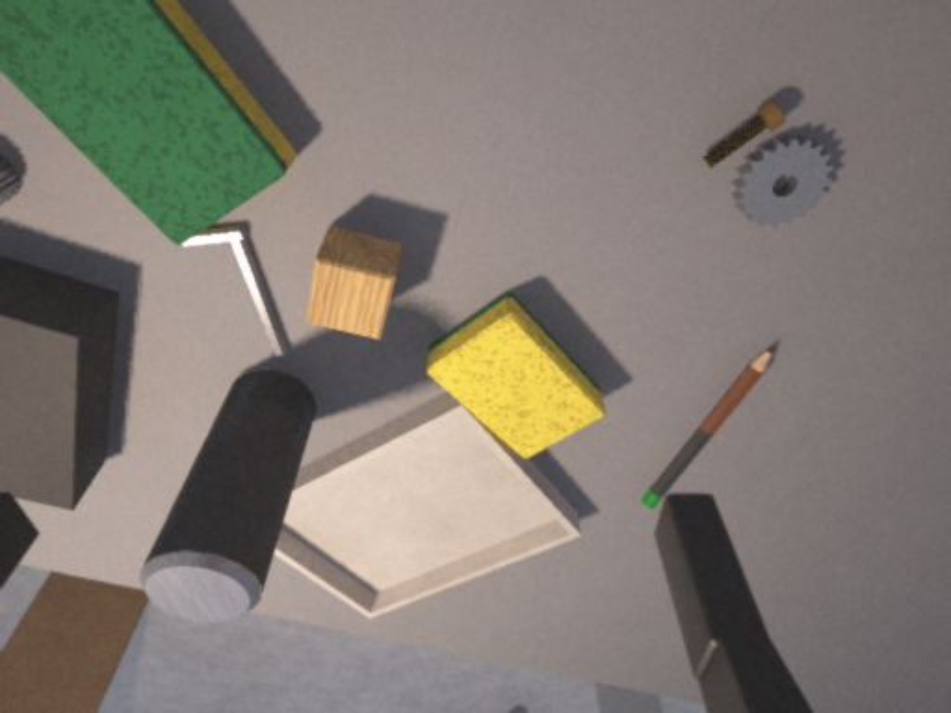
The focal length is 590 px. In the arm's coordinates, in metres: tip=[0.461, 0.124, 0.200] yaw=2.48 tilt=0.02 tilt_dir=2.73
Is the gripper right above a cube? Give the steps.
Cube: pixel (353, 283)
Going straight down, the gripper lands at: (420, 132)
Error right in the picture ≈ -0.032 m
Error up in the picture ≈ -0.058 m
Picture right, in the arm's axes = (cos(yaw), sin(yaw)) = (cos(2.48), sin(2.48)) = (-0.789, 0.614)
Picture up, in the arm's axes = (-sin(yaw), cos(yaw)) = (-0.614, -0.789)
Move = error right × picture right + error up × picture up = -0.032 × (-0.789, 0.614) + (-0.058) × (-0.614, -0.789) = (0.061, 0.026) m
New position = tip + move = (0.461, 0.124) + (0.061, 0.026) = (0.522, 0.150) m
Length of the move = √(0.061² + 0.026²) = 0.066 m
Lined up (within 0.02 m)? 0.066 ≥ 0.02, so no
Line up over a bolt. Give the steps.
Bolt: pixel (747, 132)
Going straight down, the gripper lands at: (420, 132)
Error right in the picture ≈ 0.148 m
Error up in the picture ≈ 0.001 m
Picture right, in the arm's axes = (cos(yaw), sin(yaw)) = (cos(2.48), sin(2.48)) = (-0.789, 0.614)
Picture up, in the arm's axes = (-sin(yaw), cos(yaw)) = (-0.614, -0.789)
Move = error right × picture right + error up × picture up = 0.148 × (-0.789, 0.614) + 0.001 × (-0.614, -0.789) = (-0.117, 0.090) m
New position = tip + move = (0.461, 0.124) + (-0.117, 0.090) = (0.344, 0.214) m
Length of the move = √((-0.117)² + 0.090²) = 0.148 m
Lined up before the move (within 0.02 m)? 0.148 ≥ 0.02, so no
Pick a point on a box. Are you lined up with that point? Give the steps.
Box: pixel (52, 383)
Going straight down, the gripper lands at: (420, 132)
Error right in the picture ≈ -0.194 m
Error up in the picture ≈ -0.112 m
Picture right, in the arm's axes = (cos(yaw), sin(yaw)) = (cos(2.48), sin(2.48)) = (-0.789, 0.614)
Picture up, in the arm's axes = (-sin(yaw), cos(yaw)) = (-0.614, -0.789)
Move = error right × picture right + error up × picture up = -0.194 × (-0.789, 0.614) + (-0.112) × (-0.614, -0.789) = (0.222, -0.031) m
New position = tip + move = (0.461, 0.124) + (0.222, -0.031) = (0.683, 0.093) m
Length of the move = √(0.222² + (-0.031)²) = 0.224 m
Lined up (within 0.02 m)? 0.224 ≥ 0.02, so no
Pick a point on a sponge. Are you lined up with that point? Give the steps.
Sponge: pixel (145, 104)
Going straight down, the gripper lands at: (420, 132)
Error right in the picture ≈ -0.110 m
Error up in the picture ≈ 0.019 m
Picture right, in the arm's axes = (cos(yaw), sin(yaw)) = (cos(2.48), sin(2.48)) = (-0.789, 0.614)
Picture up, in the arm's axes = (-sin(yaw), cos(yaw)) = (-0.614, -0.789)
Move = error right × picture right + error up × picture up = -0.110 × (-0.789, 0.614) + 0.019 × (-0.614, -0.789) = (0.075, -0.083) m
New position = tip + move = (0.461, 0.124) + (0.075, -0.083) = (0.536, 0.041) m
Length of the move = √(0.075² + (-0.083)²) = 0.112 m
Lined up (within 0.02 m)? 0.112 ≥ 0.02, so no
